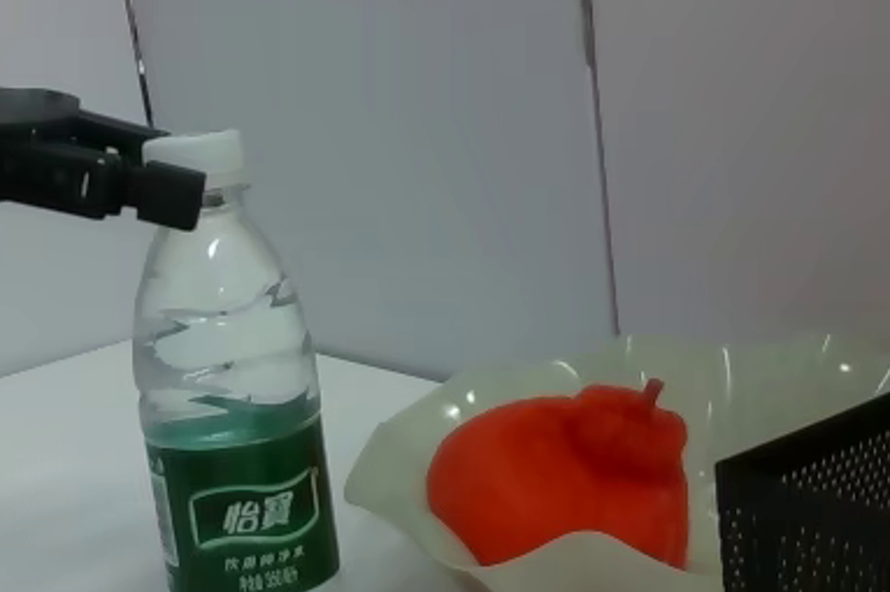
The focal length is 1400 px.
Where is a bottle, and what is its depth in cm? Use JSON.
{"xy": [224, 358], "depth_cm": 43.2}
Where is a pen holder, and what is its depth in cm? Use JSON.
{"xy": [844, 516], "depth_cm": 26.9}
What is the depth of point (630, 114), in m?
0.599
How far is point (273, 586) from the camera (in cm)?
44.7
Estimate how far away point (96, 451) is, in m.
0.736
